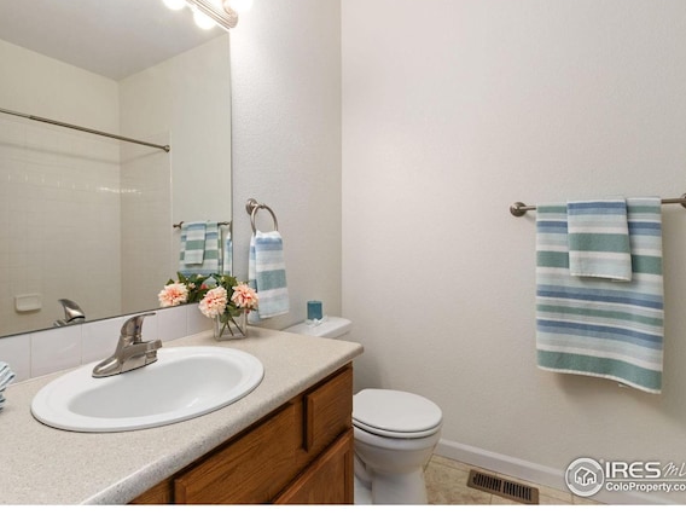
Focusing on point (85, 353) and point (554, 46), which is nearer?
point (85, 353)

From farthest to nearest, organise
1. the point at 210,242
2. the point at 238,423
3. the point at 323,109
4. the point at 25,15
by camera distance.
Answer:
the point at 323,109 → the point at 210,242 → the point at 25,15 → the point at 238,423

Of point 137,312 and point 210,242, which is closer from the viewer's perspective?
point 137,312

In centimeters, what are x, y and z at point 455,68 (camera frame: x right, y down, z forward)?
(53, -89, 167)

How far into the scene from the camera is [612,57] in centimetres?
140

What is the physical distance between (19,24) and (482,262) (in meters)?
1.74

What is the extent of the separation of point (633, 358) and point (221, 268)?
153 centimetres

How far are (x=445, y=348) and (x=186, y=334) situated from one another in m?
1.20

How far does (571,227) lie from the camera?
1374mm

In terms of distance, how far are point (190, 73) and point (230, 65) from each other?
0.57 ft

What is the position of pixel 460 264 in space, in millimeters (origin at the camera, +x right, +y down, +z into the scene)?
(559, 33, 1675)

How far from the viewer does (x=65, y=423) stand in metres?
0.55

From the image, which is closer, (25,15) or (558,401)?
(25,15)

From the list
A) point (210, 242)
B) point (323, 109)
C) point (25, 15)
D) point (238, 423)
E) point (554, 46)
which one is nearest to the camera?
point (238, 423)

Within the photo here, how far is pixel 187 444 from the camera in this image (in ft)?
1.71

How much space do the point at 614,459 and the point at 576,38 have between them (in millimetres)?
1720

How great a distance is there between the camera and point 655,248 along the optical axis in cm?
128

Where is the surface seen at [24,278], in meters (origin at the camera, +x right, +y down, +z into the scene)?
(-0.75, 0.05, 0.77)

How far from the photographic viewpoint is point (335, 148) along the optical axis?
74.7 inches

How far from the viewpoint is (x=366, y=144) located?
1.89m

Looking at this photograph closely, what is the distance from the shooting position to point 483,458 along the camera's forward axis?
1643 millimetres

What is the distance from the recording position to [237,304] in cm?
106

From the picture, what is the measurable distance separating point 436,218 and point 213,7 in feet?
4.08
